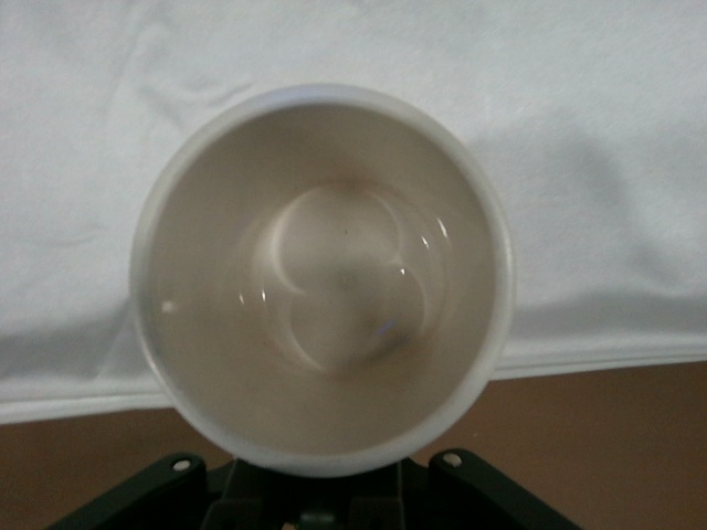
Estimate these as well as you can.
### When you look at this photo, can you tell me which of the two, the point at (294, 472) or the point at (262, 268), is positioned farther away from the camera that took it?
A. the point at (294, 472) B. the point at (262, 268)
B

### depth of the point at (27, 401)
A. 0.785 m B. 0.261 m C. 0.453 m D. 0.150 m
B

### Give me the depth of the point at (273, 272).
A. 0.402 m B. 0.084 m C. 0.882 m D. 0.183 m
D

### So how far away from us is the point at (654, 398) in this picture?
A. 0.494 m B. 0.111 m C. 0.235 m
C

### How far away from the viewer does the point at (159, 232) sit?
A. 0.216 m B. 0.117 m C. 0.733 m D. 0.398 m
B

